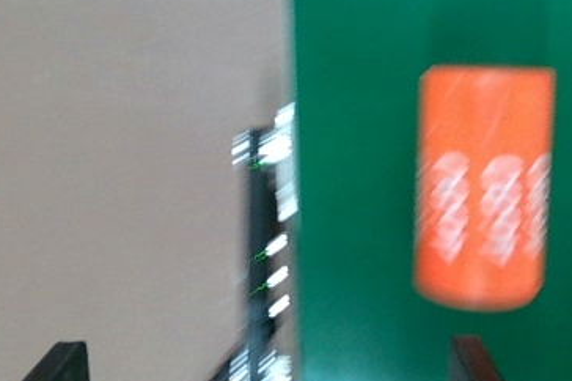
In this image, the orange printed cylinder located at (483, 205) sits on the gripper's right.
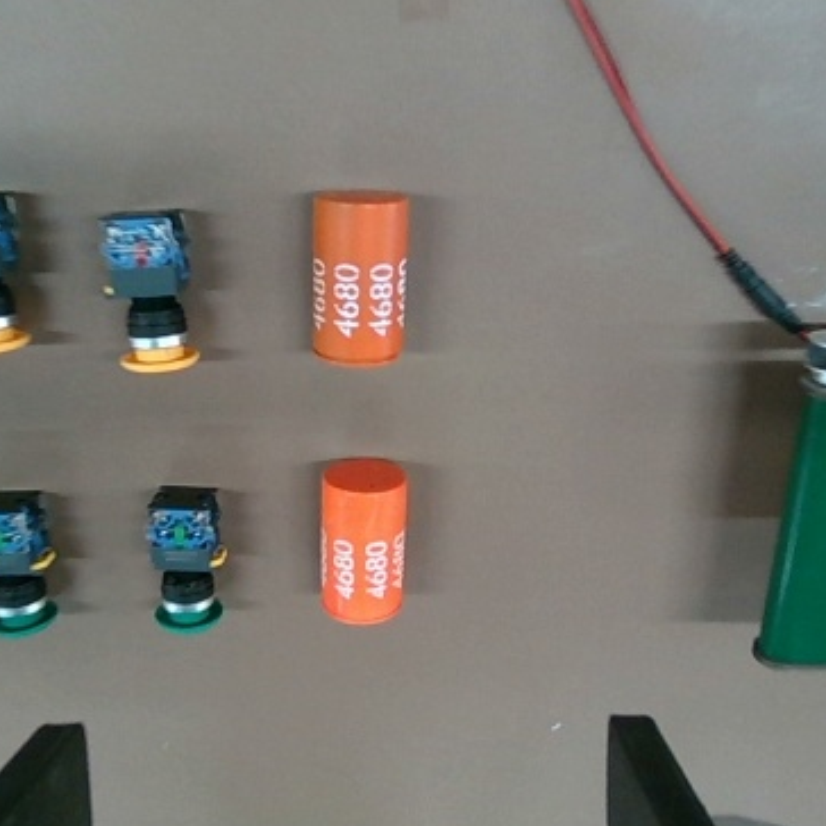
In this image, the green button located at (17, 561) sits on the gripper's left.
